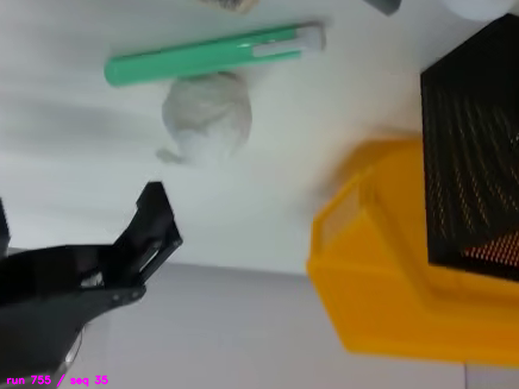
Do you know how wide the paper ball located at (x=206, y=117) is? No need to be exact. Approx. 48 mm.
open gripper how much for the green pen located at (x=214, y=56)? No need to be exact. Approx. 16 mm.
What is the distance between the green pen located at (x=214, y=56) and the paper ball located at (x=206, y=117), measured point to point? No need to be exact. Approx. 33 mm.
